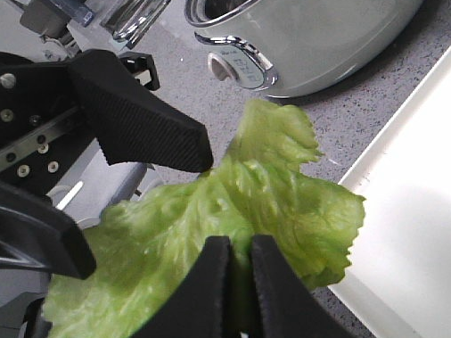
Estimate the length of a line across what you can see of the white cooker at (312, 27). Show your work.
Physical span ≈ 18.2 cm
Opposite edges: (195, 27), (402, 27)
Span in pixels = 402 - 195 = 207 px
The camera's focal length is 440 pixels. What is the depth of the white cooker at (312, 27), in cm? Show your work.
Distance from the camera = focal length · physical span / span in pixels = 440 · 18.2 / 207 = 38.7 cm
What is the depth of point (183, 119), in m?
0.166
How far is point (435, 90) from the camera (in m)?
0.363
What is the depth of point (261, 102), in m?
0.191
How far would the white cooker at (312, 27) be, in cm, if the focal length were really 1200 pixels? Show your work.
Distance from the camera = focal length · physical span / span in pixels = 1200 · 18.2 / 207 = 105.5 cm
